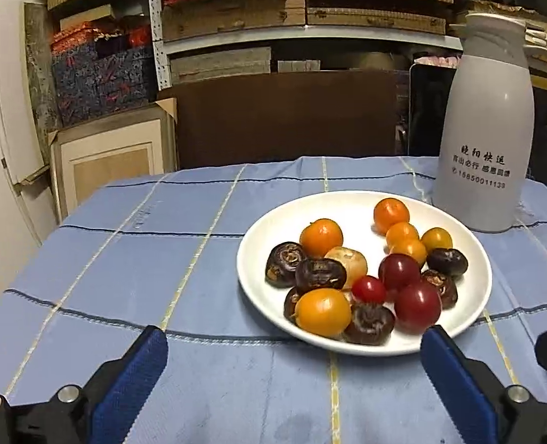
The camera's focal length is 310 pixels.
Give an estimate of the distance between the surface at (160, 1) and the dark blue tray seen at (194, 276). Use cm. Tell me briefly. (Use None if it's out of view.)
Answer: None
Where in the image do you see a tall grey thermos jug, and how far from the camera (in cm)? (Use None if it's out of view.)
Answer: (485, 122), 30.7 centimetres
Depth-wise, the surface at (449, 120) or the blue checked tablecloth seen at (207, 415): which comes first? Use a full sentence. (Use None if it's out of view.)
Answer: Looking at the surface at (449, 120) and the blue checked tablecloth seen at (207, 415), what sits nearer the lens is the blue checked tablecloth seen at (207, 415).
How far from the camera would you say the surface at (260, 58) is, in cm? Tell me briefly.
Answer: The surface at (260, 58) sits 106.4 centimetres from the camera.
